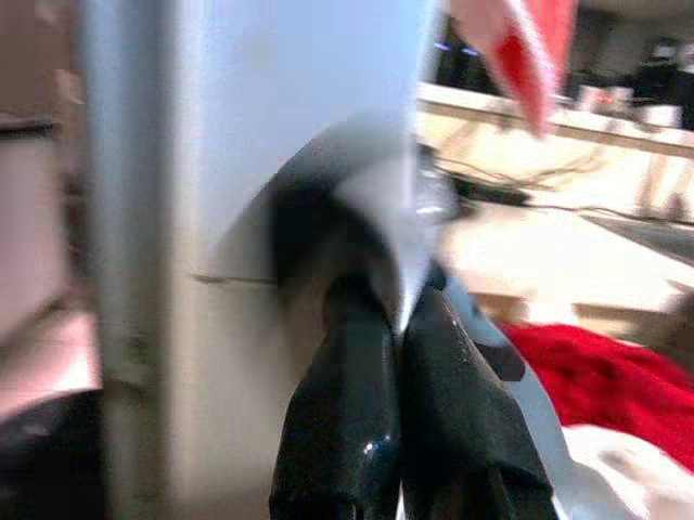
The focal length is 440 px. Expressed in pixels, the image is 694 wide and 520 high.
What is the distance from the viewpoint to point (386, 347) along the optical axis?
0.068 metres

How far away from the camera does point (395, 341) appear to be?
0.072 meters

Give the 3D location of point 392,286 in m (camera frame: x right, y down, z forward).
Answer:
(0.007, 0.005, 0.079)

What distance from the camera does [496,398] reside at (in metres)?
0.061

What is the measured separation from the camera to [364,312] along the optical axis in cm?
7.4

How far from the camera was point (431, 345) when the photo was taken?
68mm

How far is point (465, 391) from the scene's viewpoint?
61mm

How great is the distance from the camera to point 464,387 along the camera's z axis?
61 mm

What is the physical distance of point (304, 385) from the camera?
2.54 inches

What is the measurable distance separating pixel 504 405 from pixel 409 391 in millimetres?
13

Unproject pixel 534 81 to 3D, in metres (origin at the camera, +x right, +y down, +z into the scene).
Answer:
(0.161, -0.158, 0.386)

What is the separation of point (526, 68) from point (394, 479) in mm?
408

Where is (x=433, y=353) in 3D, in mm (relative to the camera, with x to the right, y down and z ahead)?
(12, 14, 66)

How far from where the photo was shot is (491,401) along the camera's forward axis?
6.1cm
